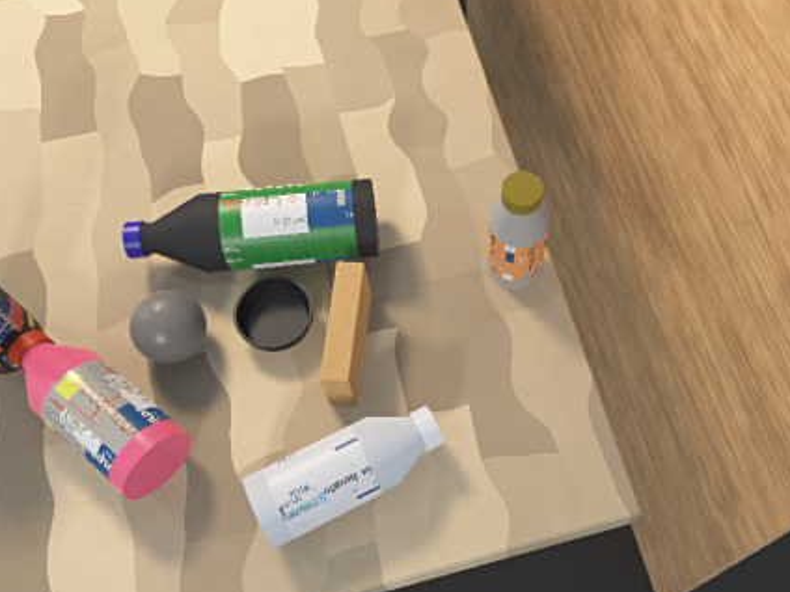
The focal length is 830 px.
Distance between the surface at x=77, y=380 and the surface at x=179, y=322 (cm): 8.0
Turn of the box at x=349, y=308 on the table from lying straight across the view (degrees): 84
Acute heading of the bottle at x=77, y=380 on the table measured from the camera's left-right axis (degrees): 41
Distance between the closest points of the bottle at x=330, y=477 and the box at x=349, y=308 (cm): 2.2
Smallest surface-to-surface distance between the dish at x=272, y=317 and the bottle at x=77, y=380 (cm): 7.9
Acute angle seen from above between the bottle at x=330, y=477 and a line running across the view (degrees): 26
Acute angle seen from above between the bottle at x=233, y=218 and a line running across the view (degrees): 4
